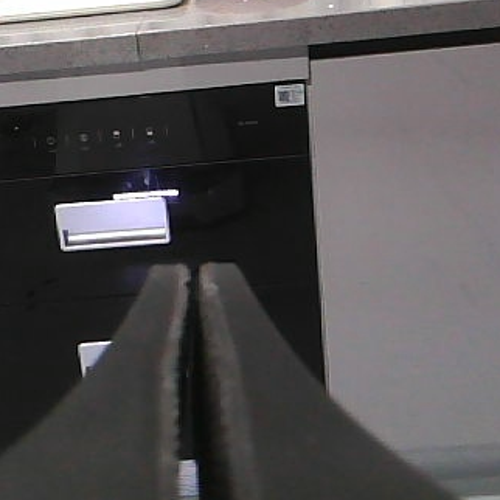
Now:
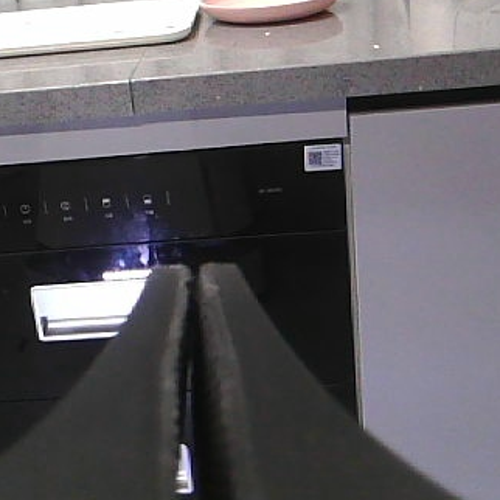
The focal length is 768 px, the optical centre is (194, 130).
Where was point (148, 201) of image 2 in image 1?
[150, 132]
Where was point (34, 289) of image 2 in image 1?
[58, 207]
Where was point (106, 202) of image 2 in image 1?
[116, 134]
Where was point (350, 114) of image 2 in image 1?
[311, 59]
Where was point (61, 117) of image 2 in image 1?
[81, 63]
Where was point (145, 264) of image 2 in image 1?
[147, 185]
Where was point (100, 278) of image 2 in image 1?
[110, 198]
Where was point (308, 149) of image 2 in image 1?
[278, 89]
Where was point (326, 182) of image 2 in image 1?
[293, 115]
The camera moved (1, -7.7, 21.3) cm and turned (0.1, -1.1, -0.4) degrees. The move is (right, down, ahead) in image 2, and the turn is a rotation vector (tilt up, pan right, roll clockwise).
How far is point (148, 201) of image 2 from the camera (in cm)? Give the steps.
Same point in image 1: (150, 132)
Lens distortion: small
With the camera's turn undone = (150, 132) rotated by (-0.1, 1.1, 0.4) degrees = (165, 133)
Shift in y = 133 − 201 = -68 px
Pixels from centre = 133 − 130 = 3 px
Depth = (focal length × move down − pixels from centre × move ahead) / shift = (768 × (-7.7) − 3 × 21.3) / (-68) = (-5913.6 − 63.9) / (-68) = -5977.5 / (-68) = 87.9 cm
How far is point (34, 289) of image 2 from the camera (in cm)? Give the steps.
Same point in image 1: (58, 207)
Lens distortion: small
With the camera's turn undone = (58, 207) rotated by (-0.1, 1.1, 0.4) degrees = (73, 207)
Shift in y = 207 − 289 = -82 px
Pixels from centre = 207 − 130 = 77 px
Depth = (focal length × move down − pixels from centre × move ahead) / shift = (768 × (-7.7) − 77 × 21.3) / (-82) = (-5913.6 − 1640.1) / (-82) = -7553.7 / (-82) = 92.1 cm
